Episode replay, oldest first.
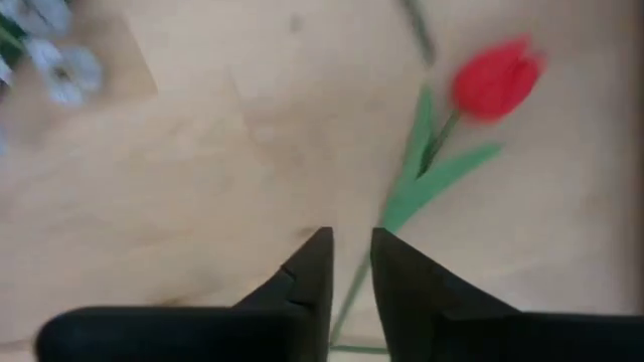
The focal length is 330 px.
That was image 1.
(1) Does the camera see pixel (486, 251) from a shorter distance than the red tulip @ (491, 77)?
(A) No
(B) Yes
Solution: (A) No
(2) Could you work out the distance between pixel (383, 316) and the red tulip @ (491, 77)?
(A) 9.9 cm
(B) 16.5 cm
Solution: (B) 16.5 cm
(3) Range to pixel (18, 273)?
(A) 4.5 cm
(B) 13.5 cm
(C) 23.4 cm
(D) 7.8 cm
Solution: (C) 23.4 cm
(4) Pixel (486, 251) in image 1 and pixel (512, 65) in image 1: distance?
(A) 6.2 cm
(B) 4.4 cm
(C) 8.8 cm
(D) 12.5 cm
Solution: (D) 12.5 cm
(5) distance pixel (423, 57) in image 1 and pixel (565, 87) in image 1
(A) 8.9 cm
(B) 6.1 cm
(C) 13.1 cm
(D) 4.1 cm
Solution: (A) 8.9 cm
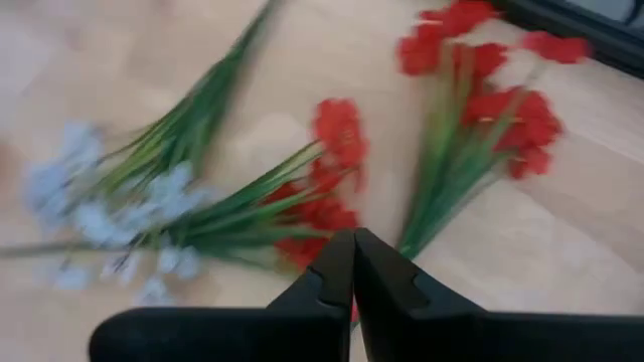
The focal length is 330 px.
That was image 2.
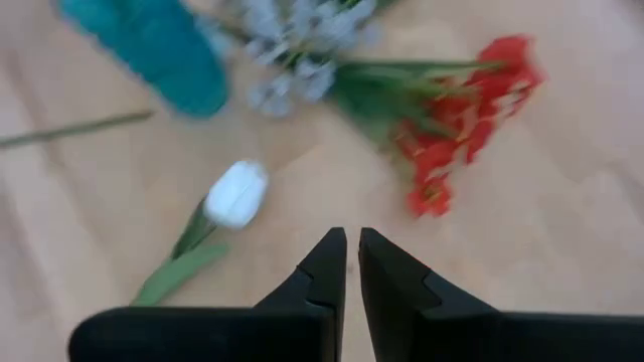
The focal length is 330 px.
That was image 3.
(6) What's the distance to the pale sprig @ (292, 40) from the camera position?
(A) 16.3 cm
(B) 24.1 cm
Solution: (B) 24.1 cm
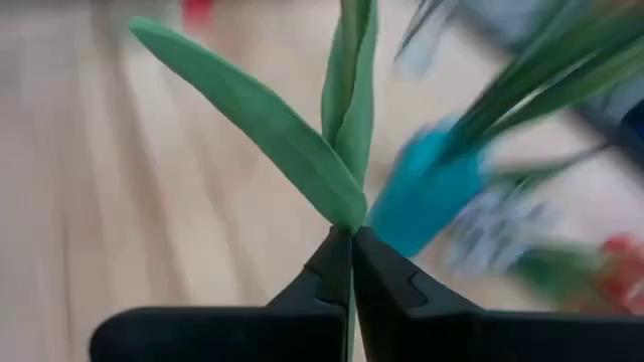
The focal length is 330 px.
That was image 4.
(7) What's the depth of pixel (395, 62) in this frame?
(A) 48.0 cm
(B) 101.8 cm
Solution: (A) 48.0 cm
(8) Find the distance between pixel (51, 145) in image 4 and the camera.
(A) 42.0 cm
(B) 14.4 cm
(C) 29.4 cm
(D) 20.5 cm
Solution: (C) 29.4 cm
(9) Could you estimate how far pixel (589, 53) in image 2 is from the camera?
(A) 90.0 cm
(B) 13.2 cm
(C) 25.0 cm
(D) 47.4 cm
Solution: (C) 25.0 cm
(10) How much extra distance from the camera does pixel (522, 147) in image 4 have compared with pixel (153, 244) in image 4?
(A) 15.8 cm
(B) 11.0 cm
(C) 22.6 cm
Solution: (A) 15.8 cm
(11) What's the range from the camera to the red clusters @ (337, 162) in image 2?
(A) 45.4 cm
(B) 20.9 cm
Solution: (B) 20.9 cm
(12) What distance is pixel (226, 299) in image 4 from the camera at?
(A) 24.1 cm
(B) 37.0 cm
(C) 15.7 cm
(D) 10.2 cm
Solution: (A) 24.1 cm
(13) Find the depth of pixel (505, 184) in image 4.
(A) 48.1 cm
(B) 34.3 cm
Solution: (B) 34.3 cm
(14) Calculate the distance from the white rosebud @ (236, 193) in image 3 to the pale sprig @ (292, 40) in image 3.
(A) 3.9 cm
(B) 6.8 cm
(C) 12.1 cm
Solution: (C) 12.1 cm
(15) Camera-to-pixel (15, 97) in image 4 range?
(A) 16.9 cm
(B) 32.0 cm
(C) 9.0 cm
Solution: (B) 32.0 cm
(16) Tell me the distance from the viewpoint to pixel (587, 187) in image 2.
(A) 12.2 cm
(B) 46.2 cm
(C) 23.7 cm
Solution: (C) 23.7 cm
